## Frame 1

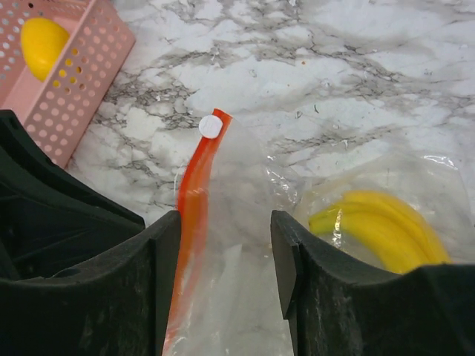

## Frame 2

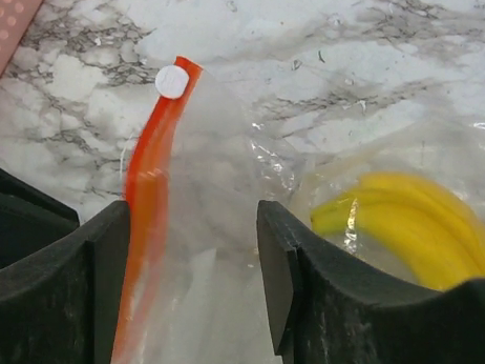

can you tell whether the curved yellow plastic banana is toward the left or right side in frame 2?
right
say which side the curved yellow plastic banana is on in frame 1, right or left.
right
